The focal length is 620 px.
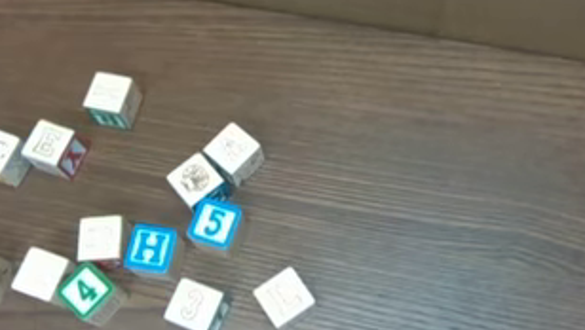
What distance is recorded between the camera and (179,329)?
0.425m

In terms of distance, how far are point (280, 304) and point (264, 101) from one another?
0.171 meters

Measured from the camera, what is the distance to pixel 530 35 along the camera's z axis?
472mm

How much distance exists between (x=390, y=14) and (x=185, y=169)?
206 mm

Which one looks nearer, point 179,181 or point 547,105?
point 179,181

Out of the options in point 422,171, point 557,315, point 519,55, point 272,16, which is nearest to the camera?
point 557,315

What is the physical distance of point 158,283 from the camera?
0.439 meters

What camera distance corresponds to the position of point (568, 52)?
47.8cm

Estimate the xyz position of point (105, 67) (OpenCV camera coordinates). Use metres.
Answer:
(-0.154, -0.081, 0.518)

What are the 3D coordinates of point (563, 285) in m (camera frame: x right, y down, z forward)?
(0.187, 0.083, 0.415)

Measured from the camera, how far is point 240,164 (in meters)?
0.439

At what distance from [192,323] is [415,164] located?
0.198 meters

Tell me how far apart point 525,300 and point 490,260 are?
1.37 inches

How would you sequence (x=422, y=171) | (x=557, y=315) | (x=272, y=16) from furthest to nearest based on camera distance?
(x=272, y=16) > (x=422, y=171) > (x=557, y=315)

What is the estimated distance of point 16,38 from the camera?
21.16 inches

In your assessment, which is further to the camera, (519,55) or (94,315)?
(519,55)

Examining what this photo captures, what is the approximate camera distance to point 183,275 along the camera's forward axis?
0.440m

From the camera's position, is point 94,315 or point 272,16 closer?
point 94,315

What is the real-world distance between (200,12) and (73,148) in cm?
16.1

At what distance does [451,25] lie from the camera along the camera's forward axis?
488 mm

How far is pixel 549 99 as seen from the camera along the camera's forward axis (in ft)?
1.549

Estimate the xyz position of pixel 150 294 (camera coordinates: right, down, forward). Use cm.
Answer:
(-10.0, 9.2, 43.6)

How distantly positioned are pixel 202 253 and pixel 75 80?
0.189 m
